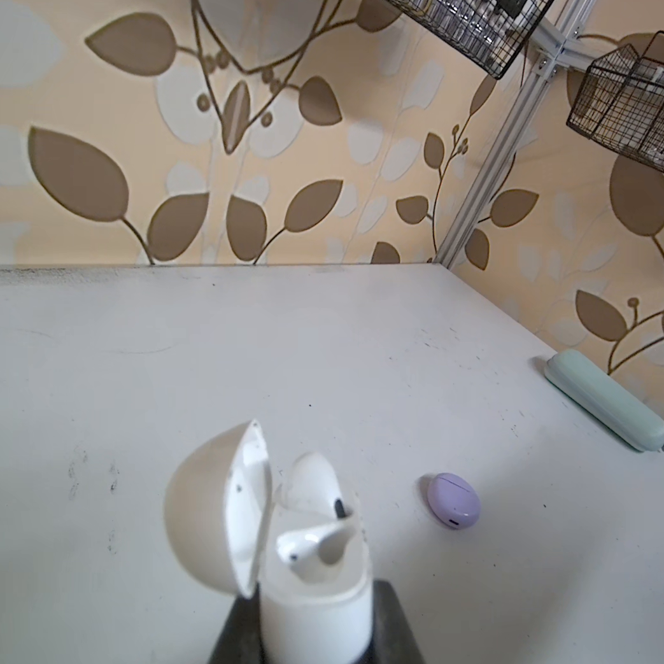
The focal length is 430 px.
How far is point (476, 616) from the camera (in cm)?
32.3
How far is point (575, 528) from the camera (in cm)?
44.3
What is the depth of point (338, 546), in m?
0.085
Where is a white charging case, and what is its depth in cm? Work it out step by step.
Location: (248, 534)
Edges: (203, 444), (362, 653)
Span in pixels = √((362 − 203)² + (653 − 444)²) = 263 px
Real span ≈ 5.0 cm
Depth = focal length × real span / span in pixels = 430 × 5.0 / 263 = 8.2 cm
